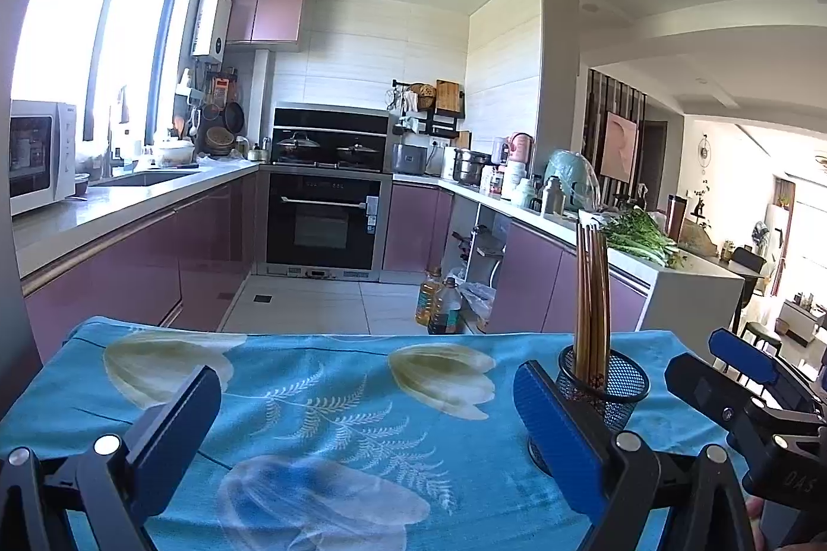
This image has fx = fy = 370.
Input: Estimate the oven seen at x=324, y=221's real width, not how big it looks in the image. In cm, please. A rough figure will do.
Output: Roughly 87 centimeters.
